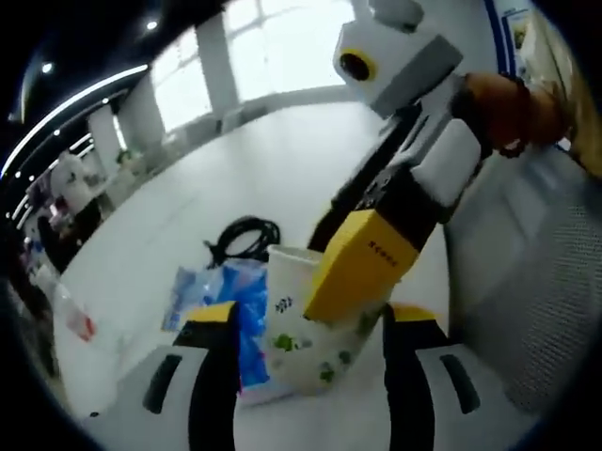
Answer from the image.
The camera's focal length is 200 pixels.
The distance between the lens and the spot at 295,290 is 86 mm.
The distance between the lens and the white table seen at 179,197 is 502 mm.
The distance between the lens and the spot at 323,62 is 1744 mm.
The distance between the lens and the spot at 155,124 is 3142 mm.
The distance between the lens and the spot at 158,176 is 814 mm.
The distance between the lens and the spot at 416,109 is 99 mm.
